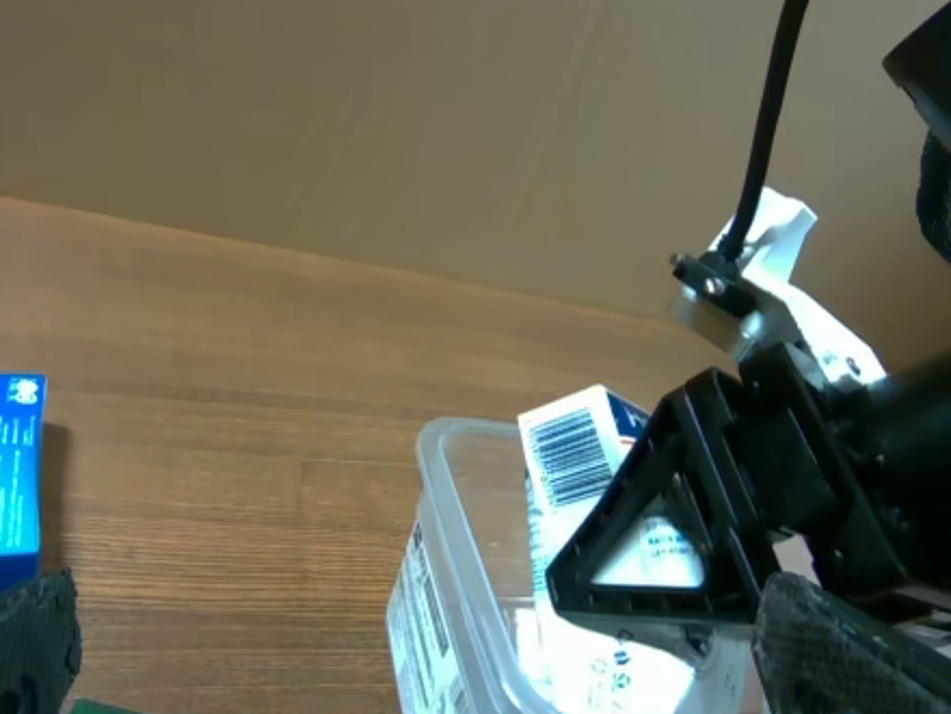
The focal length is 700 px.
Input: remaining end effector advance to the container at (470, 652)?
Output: 6.7cm
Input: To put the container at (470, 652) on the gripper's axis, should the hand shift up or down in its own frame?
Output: down
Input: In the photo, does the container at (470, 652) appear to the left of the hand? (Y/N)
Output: N
